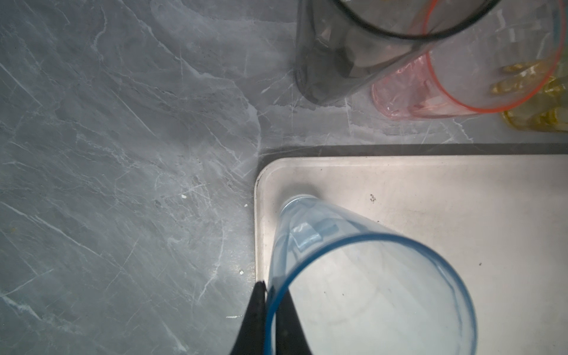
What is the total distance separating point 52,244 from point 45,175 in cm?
7.4

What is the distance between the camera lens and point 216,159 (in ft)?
0.717

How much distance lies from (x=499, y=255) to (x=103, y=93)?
464 mm

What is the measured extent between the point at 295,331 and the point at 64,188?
0.292 m

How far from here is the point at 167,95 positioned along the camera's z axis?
0.213 m

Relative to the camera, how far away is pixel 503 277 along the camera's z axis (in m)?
0.222

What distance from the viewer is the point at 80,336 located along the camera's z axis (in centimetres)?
23.9

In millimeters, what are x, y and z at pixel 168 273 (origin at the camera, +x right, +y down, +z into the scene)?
(-121, 102, 231)

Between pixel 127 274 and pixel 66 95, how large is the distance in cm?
19.6

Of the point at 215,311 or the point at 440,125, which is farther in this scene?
the point at 215,311

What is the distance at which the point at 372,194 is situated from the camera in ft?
0.709

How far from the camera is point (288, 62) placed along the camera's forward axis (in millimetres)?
209

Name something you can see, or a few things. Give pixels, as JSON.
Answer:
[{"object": "tall pale blue translucent tumbler", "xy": [338, 245]}]

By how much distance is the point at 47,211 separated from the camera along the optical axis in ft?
0.741

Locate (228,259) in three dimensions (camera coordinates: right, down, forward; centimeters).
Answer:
(-5.0, 8.5, 22.8)

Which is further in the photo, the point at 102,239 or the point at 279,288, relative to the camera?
the point at 102,239

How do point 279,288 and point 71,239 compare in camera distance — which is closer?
point 279,288

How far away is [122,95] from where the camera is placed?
21.4cm
